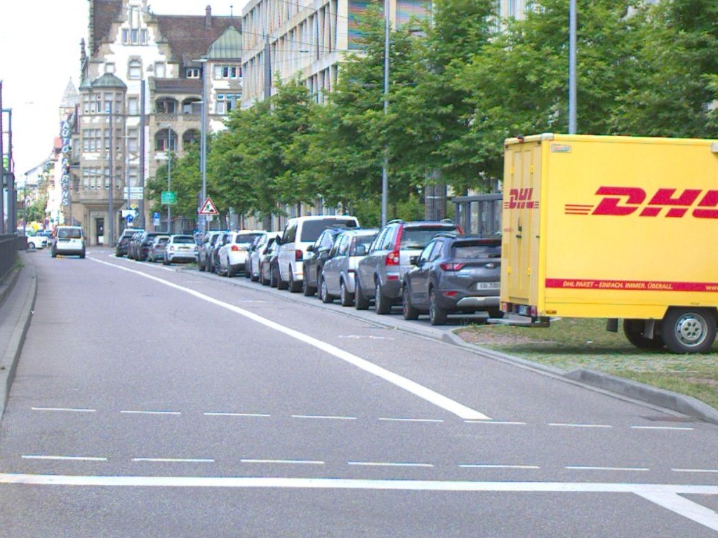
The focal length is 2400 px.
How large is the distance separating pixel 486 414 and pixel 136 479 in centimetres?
538

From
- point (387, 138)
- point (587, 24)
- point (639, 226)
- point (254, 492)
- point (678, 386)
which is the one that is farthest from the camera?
point (387, 138)

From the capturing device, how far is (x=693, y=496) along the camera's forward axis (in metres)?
12.6

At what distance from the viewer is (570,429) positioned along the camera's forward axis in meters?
16.6

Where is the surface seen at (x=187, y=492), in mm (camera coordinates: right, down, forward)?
(-882, 1138, 12295)

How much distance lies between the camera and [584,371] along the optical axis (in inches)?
914

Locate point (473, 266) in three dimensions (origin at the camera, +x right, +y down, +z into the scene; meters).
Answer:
(1.87, -0.03, 39.46)

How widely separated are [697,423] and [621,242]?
13354 millimetres

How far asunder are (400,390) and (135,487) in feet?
24.7

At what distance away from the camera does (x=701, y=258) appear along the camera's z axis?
102 ft

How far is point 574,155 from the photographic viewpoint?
30.7 metres

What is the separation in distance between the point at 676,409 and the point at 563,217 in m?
11.8

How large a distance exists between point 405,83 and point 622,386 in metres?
43.9

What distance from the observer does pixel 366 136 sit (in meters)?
74.0

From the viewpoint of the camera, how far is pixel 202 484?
1258 centimetres

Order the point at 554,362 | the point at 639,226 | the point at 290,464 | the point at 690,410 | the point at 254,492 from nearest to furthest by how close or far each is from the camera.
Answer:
the point at 254,492 < the point at 290,464 < the point at 690,410 < the point at 554,362 < the point at 639,226

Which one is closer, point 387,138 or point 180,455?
point 180,455

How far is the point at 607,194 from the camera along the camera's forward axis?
101 ft

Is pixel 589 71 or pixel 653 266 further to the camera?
pixel 589 71

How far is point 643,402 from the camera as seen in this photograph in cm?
1974

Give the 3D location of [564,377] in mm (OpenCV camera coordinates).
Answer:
(1894, 998, 22185)

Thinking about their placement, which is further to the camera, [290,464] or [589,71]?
[589,71]

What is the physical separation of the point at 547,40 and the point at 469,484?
3592 cm
